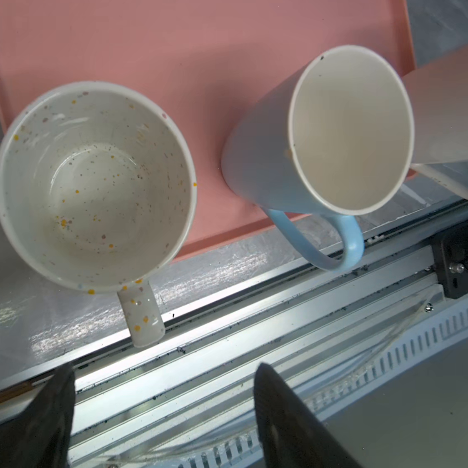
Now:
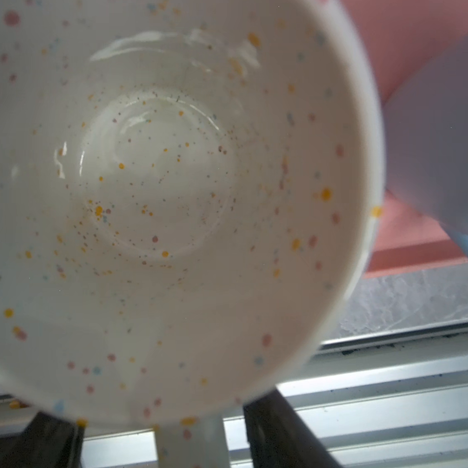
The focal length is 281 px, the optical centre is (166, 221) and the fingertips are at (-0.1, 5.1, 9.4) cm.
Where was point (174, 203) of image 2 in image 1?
[114, 212]
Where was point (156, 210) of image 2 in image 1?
[102, 217]
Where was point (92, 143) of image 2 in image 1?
[56, 178]
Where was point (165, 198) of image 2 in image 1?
[107, 209]
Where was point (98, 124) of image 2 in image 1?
[59, 166]
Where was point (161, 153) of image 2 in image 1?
[102, 181]
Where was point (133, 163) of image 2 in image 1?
[85, 189]
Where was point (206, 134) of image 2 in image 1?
[129, 168]
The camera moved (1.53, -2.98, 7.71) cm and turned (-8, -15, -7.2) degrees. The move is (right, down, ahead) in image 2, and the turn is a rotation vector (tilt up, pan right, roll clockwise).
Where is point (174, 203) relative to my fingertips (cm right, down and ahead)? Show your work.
Match in image 1: (114, 212)
Lens distortion: small
Corrected for the turn = (114, 212) rotated by (8, 15, 7.2) degrees = (192, 171)
Disparity in y = 171 - 203 = -32 px
Pixels from centre = 171 - 221 = -50 px
Depth = (focal length * move down - pixels from centre * move ahead) / disparity = (281 * (-2.98) - (-50) * 7.71) / (-32) = (-837.38 - (-385.5)) / (-32) = -451.88 / (-32) = 14.1 cm
Right of the camera = (x - centre x) * depth / focal length = (174 - 166) * 14.1 / 281 = 0.4 cm
Down from the camera = (y - centre y) * depth / focal length = (203 - 221) * 14.1 / 281 = -0.9 cm
From the fingertips = (right, down, depth) - fingertips = (0.4, -0.9, 14.1) - (-0.1, 5.1, 9.4) = (0.5, -6.0, 4.7) cm
Between the fingers? no
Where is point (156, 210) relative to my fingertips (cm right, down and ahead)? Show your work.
Match in image 1: (102, 217)
Lens distortion: small
Corrected for the turn = (102, 217) rotated by (8, 15, 7.2) degrees = (180, 175)
Disparity in y = 175 - 210 = -35 px
Pixels from centre = 175 - 221 = -46 px
Depth = (focal length * move down - pixels from centre * move ahead) / disparity = (281 * (-2.98) - (-46) * 7.71) / (-35) = (-837.38 - (-354.66)) / (-35) = -482.72 / (-35) = 13.8 cm
Right of the camera = (x - centre x) * depth / focal length = (156 - 166) * 13.8 / 281 = -0.5 cm
Down from the camera = (y - centre y) * depth / focal length = (210 - 221) * 13.8 / 281 = -0.5 cm
From the fingertips = (right, down, depth) - fingertips = (-0.5, -0.5, 13.8) - (-0.1, 5.1, 9.4) = (-0.4, -5.6, 4.4) cm
Between the fingers? no
